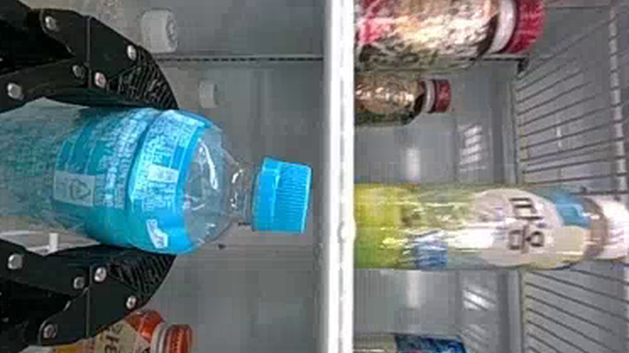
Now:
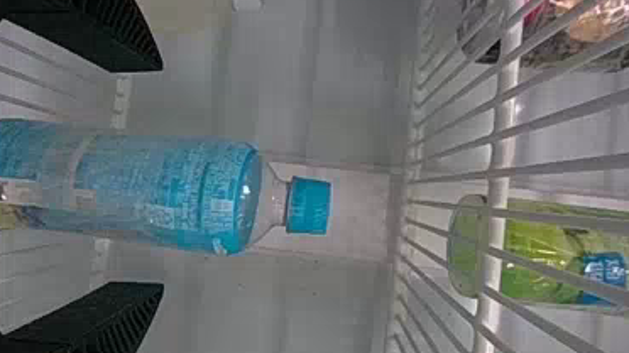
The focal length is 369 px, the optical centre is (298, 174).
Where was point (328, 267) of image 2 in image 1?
[280, 254]
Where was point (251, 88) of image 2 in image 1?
hidden
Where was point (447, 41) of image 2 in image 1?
hidden
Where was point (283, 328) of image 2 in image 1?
[253, 298]
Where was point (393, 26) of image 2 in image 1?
[307, 93]
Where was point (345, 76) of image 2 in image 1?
[280, 128]
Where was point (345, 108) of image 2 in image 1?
[282, 149]
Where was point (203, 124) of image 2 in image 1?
hidden
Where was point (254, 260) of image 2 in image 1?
[230, 254]
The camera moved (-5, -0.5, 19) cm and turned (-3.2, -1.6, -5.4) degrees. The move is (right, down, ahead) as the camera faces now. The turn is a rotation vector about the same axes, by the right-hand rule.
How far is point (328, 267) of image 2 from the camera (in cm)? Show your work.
Same point in image 1: (280, 254)
Lens distortion: small
Corrected for the turn = (280, 254) rotated by (3.2, 1.6, 5.4) degrees = (284, 231)
Parallax in x = 284 − 328 = -44 px
Pixels from centre = 284 − 298 = -14 px
Depth = (focal length × move right − pixels from centre × move ahead) / parallax = (369 × (-5) − (-14) × 19) / (-44) = (-1845 − (-266)) / (-44) = -1579 / (-44) = 35.9 cm
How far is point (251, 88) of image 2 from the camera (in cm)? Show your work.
Same point in image 1: hidden, so can't triangulate
Depth by eye ≈ 36.7 cm
